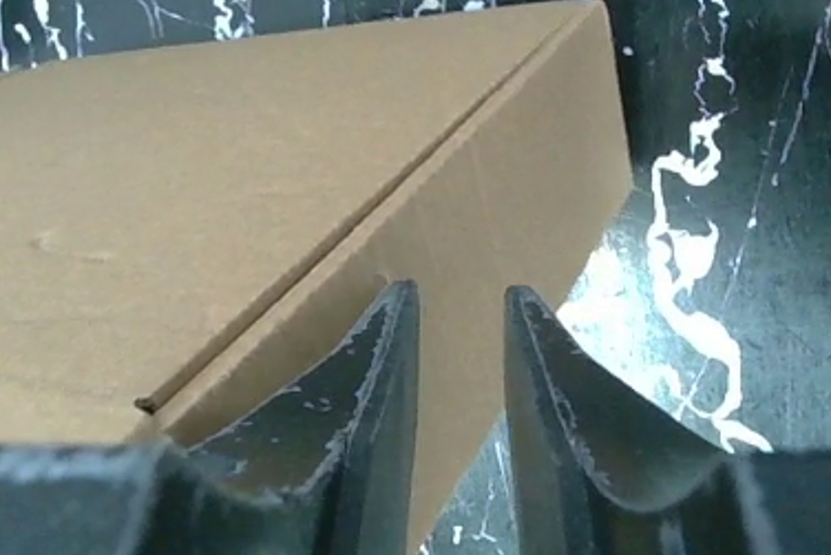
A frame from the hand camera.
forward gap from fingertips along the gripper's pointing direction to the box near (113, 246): 1.7cm
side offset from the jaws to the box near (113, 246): 6.6cm to the left
